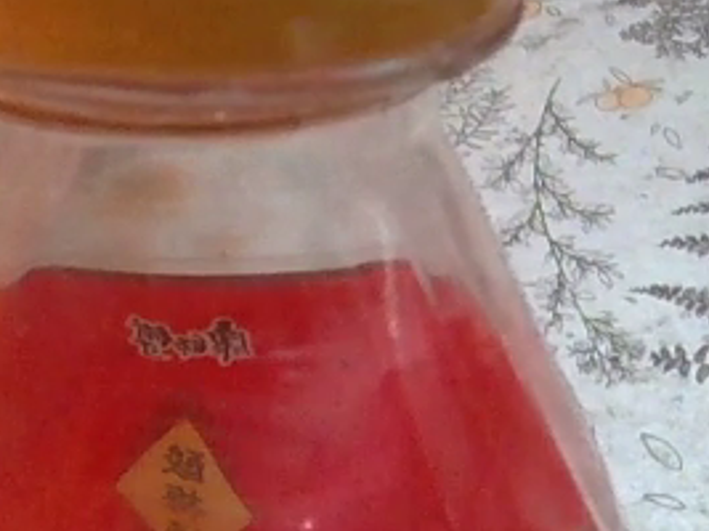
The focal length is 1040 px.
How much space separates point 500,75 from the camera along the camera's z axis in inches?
14.15

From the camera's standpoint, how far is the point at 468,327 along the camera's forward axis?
11.69 inches

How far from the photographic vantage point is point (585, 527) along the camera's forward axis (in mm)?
251

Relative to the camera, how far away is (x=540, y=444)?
10.50 inches

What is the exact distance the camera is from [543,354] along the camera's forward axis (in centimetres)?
28.3

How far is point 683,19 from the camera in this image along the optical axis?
14.18 inches

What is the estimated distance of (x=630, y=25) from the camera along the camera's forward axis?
36.4 cm

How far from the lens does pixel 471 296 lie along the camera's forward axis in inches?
12.10
